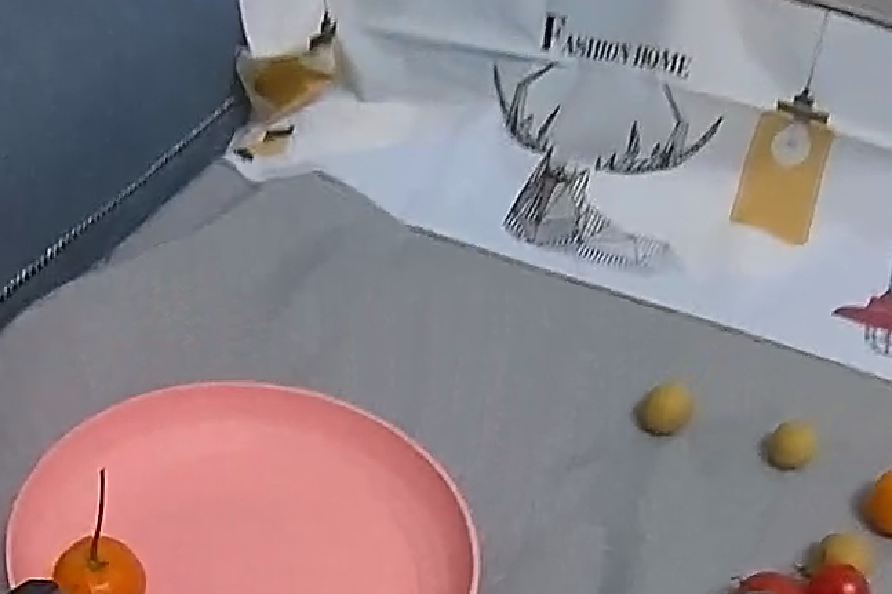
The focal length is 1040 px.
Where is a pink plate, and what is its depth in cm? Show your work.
Pixel: (270, 510)
Endpoints: (7, 560), (477, 560)
Apparent span = 477 − 7 = 470 px
Actual span ≈ 20.0 cm
Depth = focal length × actual span ÷ apparent span = 1040 × 20.0 ÷ 470 = 44.3 cm
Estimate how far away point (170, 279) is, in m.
0.590
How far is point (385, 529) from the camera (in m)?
0.463
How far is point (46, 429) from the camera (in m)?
0.478
